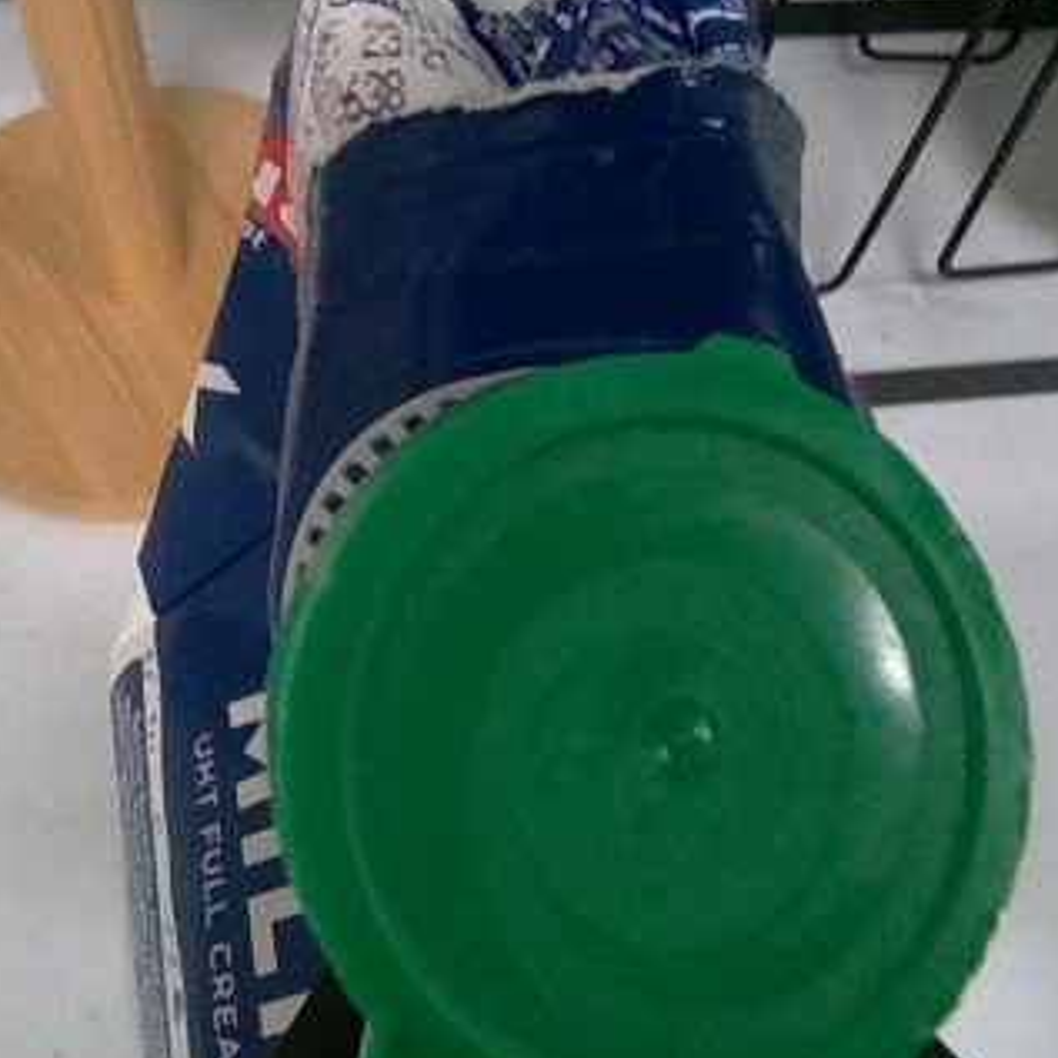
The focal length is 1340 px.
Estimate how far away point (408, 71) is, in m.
0.081
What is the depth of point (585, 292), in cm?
6.9
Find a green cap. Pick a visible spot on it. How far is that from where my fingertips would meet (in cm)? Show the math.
Where the fingertips would meet: pixel (516, 655), depth ≈ 10.2 cm
Green cap: pixel (649, 729), depth ≈ 5.9 cm
Ahead = object depth − fingertip depth = 5.9 − 10.2 = -4.3 cm
Right of the fingertips ≈ 0.2 cm
Down from the fingertips ≈ -0.6 cm
Straight-line distance = √(ahead² + right² + down²) = √((-4.3)² + 0.2² + (-0.6)²) = 4.3 cm
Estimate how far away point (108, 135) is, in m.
0.264
